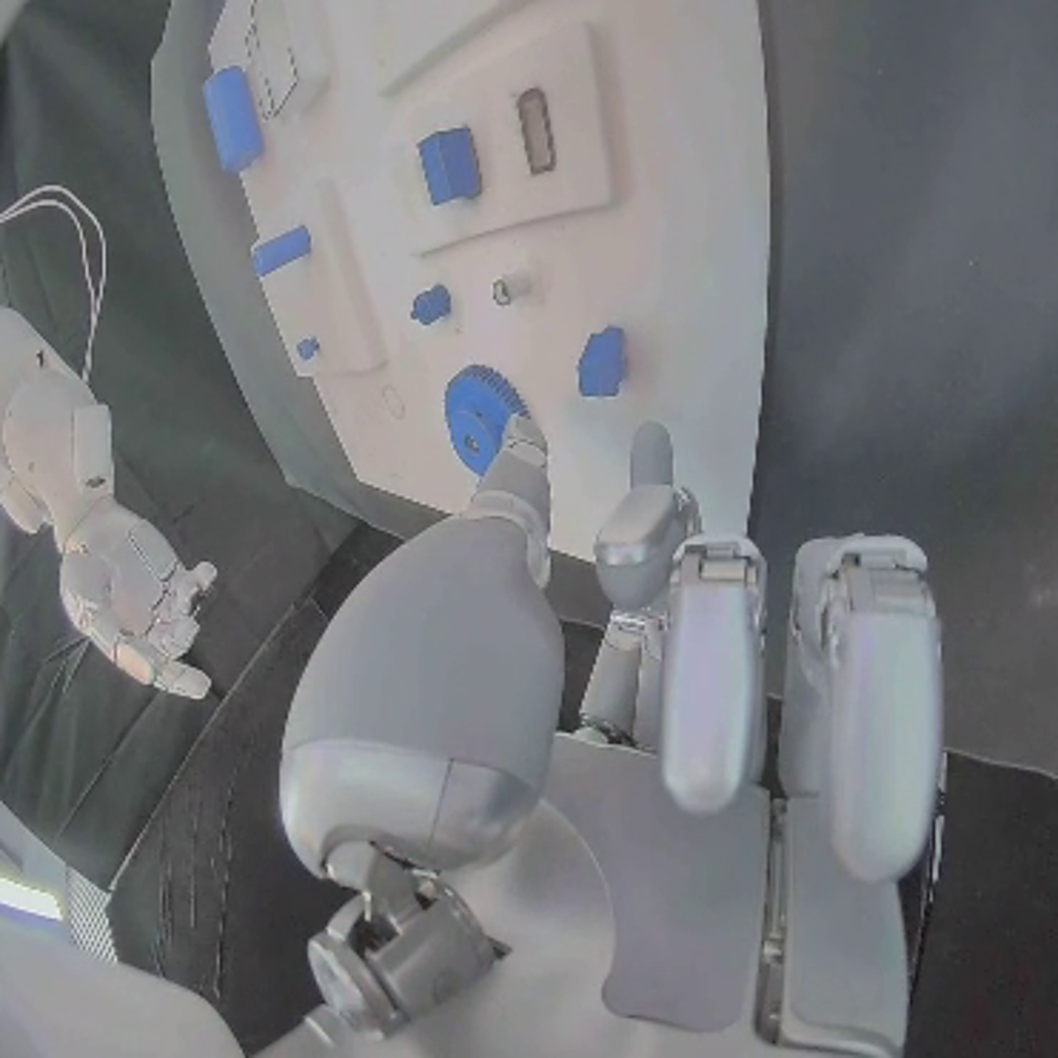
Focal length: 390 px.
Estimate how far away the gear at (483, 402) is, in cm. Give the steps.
True size ≈ 4.6 cm
Endpoints: (454, 446), (501, 377)
Size in pixels = √((501 - 454)² + (446 - 377)²) = 83 px
Depth = focal length × true size / size in pixels = 390 × 4.6 / 83 = 21.6 cm
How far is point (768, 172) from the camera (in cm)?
9.0
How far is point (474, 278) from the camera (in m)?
0.17
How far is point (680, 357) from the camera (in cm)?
14.4
